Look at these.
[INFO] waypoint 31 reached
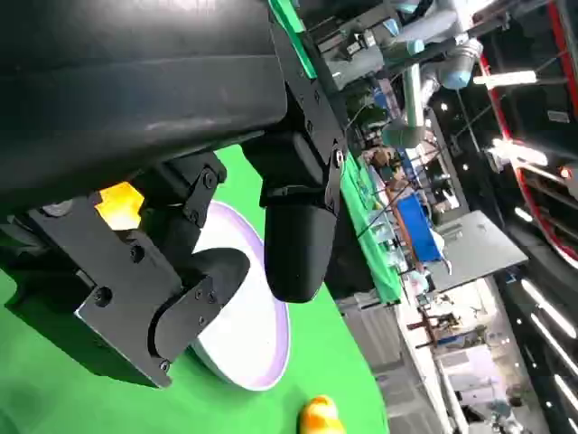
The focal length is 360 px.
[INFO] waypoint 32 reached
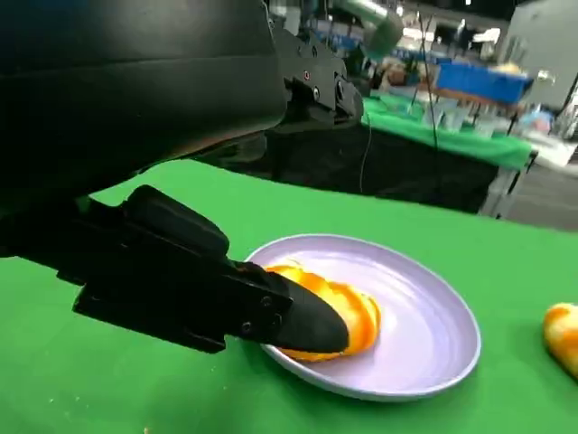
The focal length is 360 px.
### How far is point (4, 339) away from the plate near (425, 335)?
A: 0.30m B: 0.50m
A

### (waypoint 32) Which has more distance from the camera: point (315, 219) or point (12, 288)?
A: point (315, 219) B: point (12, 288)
A

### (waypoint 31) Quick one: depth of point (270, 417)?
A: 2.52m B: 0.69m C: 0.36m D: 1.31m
C

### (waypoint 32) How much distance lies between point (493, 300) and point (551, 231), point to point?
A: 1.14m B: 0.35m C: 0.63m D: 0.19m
B

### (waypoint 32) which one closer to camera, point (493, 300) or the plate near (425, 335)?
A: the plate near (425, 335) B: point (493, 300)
A

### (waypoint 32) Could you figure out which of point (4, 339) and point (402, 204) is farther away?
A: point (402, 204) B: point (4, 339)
A

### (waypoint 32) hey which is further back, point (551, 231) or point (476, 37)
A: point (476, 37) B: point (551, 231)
A

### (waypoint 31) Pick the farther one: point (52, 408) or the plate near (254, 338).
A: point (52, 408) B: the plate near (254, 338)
B

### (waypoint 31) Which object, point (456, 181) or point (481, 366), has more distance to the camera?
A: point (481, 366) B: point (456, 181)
B

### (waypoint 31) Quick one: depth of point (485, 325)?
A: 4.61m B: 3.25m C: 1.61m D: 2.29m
A

